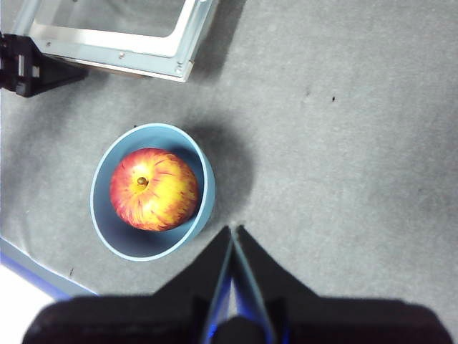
From the image, the width of the apple is estimated at 7.6 cm.
